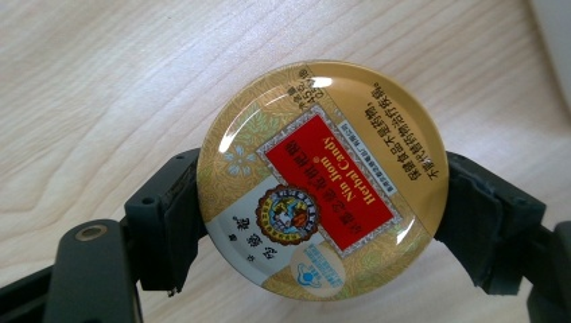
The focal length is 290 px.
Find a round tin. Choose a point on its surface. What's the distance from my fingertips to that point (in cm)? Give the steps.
Where the fingertips would meet: at (310, 181), depth: about 11.4 cm
Round tin: at (323, 164), depth: about 6.9 cm
Ahead = object depth - fingertip depth = 6.9 - 11.4 = -4.5 cm
Right of the fingertips: about -0.1 cm
Down from the fingertips: about -0.7 cm
Total distance = sqrt(ahead^2 + right^2 + down^2) = sqrt((-4.5)^2 + (-0.1)^2 + (-0.7)^2) = 4.6 cm
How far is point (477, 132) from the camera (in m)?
0.123
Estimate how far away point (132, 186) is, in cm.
12.8
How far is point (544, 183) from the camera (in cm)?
12.8
